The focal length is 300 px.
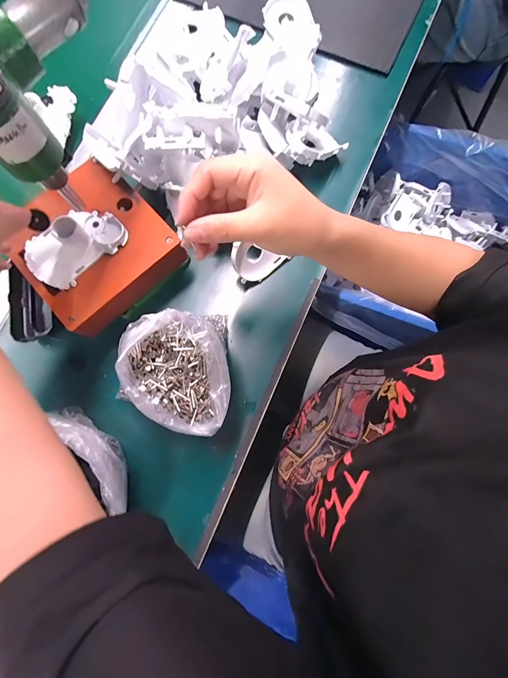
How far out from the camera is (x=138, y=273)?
34.7 cm

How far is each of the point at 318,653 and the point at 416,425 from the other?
0.150 m

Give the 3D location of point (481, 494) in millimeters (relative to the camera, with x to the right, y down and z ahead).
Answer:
(132, 90, 176)

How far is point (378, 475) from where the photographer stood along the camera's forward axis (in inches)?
8.23

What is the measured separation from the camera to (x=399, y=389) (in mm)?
257

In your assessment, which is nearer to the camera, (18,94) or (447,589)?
(447,589)

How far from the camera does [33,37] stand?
0.198 meters

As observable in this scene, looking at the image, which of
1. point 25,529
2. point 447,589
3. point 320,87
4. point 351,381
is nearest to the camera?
point 447,589

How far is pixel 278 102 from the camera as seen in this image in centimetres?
35.6

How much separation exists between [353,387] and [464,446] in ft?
0.552

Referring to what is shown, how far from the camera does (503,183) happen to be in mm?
618

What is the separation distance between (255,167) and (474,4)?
0.882m

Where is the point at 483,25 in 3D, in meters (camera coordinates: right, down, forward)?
(0.515, -0.703, 0.683)

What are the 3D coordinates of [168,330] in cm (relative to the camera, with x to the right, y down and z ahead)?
(-8.4, -0.8, 29.7)

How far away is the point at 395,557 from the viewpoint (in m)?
0.176

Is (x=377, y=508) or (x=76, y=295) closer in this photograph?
(x=377, y=508)

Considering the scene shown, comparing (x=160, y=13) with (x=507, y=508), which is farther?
(x=160, y=13)

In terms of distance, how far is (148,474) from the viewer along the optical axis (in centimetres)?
34.7

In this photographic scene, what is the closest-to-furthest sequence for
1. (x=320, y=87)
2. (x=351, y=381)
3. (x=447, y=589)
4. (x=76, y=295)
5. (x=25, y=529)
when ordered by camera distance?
(x=447, y=589)
(x=25, y=529)
(x=76, y=295)
(x=351, y=381)
(x=320, y=87)

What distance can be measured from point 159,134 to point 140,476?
37.5cm

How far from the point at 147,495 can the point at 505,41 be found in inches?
46.40

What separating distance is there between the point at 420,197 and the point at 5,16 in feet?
2.448

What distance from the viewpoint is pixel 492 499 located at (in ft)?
0.564
